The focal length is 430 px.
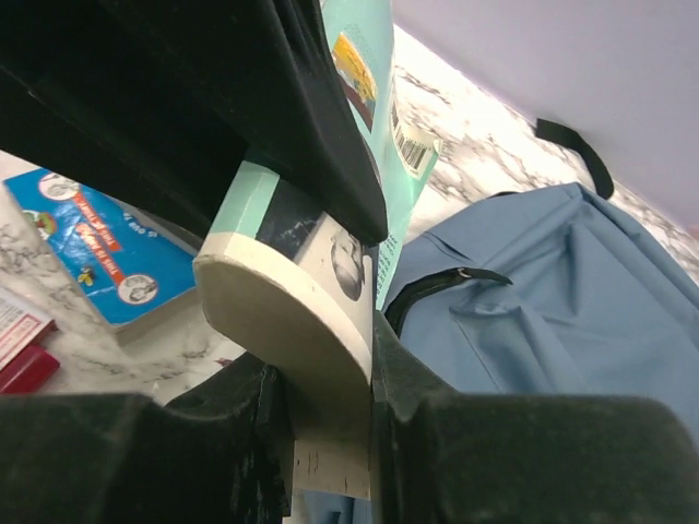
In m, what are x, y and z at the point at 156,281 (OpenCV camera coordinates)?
(-0.129, 0.011, 0.280)

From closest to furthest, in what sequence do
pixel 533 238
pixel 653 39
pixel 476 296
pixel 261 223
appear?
pixel 261 223 < pixel 476 296 < pixel 533 238 < pixel 653 39

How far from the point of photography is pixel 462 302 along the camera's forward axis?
0.349m

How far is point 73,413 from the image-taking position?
3.3 cm

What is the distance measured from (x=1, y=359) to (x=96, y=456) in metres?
0.271

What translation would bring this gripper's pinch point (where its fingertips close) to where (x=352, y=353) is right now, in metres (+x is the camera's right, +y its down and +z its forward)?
(0.006, -0.003, -0.068)

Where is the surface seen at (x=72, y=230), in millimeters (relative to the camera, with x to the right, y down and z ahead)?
(-182, -22, 275)

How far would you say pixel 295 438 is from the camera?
0.113m

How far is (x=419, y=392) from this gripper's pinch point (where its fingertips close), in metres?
0.073

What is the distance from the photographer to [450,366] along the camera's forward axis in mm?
331

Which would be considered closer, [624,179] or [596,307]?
[596,307]

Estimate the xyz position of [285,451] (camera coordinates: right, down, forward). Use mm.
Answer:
(-16, 43, 99)

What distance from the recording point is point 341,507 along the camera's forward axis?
0.237 metres

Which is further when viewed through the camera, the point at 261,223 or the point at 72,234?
the point at 72,234

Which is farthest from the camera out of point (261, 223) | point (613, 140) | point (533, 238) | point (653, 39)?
point (613, 140)

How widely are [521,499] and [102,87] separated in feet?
0.251

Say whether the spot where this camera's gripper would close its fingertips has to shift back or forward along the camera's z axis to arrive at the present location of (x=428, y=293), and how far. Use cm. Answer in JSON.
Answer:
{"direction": "forward", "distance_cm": 16.7}

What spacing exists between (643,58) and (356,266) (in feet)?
1.954

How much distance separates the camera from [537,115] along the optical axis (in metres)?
0.606

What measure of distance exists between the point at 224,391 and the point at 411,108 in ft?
1.596

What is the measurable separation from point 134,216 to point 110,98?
0.830 ft

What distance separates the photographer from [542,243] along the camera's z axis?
1.304ft

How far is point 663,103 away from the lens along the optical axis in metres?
0.533

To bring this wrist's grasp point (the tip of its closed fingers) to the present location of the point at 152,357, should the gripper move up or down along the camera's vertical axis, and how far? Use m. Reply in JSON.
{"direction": "down", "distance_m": 0.042}

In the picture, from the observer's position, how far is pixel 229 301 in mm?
71

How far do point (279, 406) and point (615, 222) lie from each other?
1.457 feet
